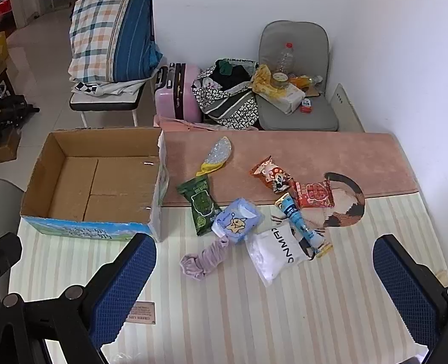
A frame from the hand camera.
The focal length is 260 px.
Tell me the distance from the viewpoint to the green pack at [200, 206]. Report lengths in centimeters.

57.5 centimeters from the camera.

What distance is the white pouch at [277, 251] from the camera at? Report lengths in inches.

Looks like 19.8 inches.

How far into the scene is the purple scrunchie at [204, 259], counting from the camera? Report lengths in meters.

The purple scrunchie at [204, 259] sits about 0.505 meters away.

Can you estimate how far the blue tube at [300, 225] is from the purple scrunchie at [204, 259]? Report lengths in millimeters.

I get 227 millimeters.

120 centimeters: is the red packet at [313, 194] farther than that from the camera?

no

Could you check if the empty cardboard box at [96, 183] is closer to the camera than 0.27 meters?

no

